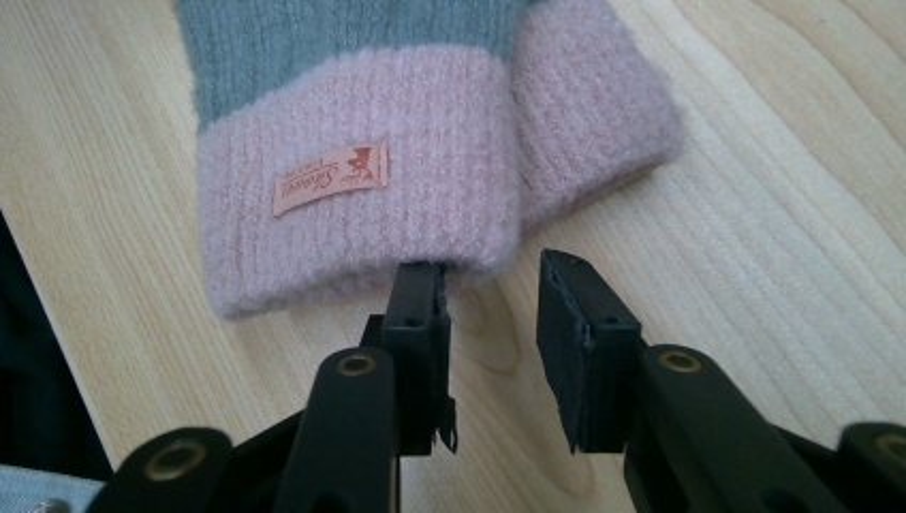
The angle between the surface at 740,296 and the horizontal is 0°.
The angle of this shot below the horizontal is 80°.
